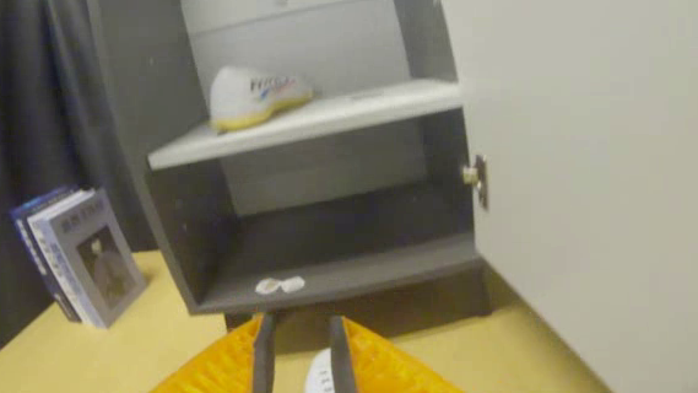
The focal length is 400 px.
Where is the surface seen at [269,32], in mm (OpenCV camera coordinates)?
(-123, -298, 581)

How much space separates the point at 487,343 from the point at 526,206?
0.799ft

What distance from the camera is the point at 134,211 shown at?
2.845 ft

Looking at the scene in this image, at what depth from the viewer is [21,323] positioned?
599 mm

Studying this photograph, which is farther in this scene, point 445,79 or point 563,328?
point 445,79

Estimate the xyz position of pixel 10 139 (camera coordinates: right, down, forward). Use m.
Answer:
(-0.750, -0.127, 0.654)

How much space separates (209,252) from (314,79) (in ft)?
1.14

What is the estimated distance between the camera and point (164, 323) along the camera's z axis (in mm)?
597

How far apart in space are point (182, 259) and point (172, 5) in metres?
0.43

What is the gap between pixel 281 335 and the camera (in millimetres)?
540

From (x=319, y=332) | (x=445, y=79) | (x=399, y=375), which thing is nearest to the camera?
(x=399, y=375)

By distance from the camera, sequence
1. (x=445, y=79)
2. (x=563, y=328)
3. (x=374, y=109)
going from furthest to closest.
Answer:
1. (x=445, y=79)
2. (x=374, y=109)
3. (x=563, y=328)

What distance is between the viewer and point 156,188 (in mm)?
385

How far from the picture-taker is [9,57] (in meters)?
0.63

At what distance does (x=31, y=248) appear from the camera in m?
0.52

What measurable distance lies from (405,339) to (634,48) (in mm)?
457

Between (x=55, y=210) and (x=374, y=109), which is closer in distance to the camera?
(x=374, y=109)

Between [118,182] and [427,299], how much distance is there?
2.432 feet

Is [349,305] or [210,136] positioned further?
[349,305]

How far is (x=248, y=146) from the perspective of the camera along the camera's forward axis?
1.246 ft

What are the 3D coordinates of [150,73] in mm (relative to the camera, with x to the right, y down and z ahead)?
(-227, -161, 402)

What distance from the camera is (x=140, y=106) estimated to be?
0.37m

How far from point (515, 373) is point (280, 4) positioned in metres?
0.69
